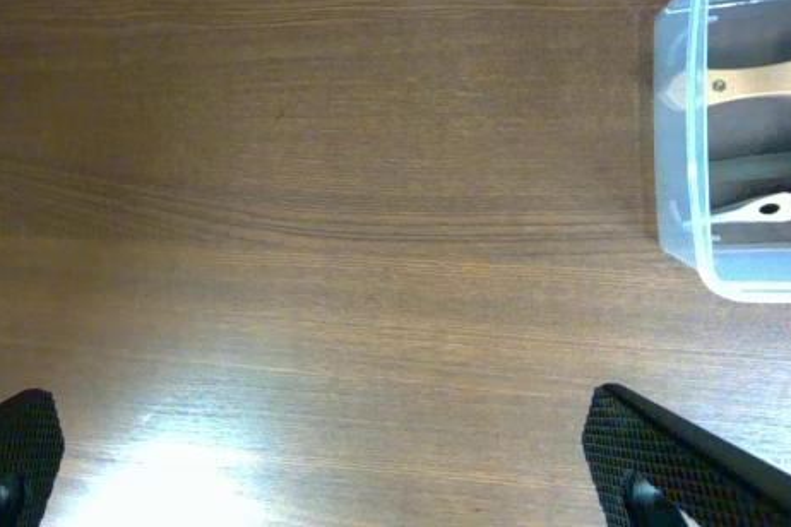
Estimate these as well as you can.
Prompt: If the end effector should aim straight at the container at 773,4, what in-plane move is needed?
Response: 28.3 cm right / 4.3 cm up

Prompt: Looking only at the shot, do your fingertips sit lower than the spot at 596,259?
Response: yes

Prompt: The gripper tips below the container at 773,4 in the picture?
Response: yes

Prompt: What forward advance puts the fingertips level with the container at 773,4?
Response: 30.6 cm

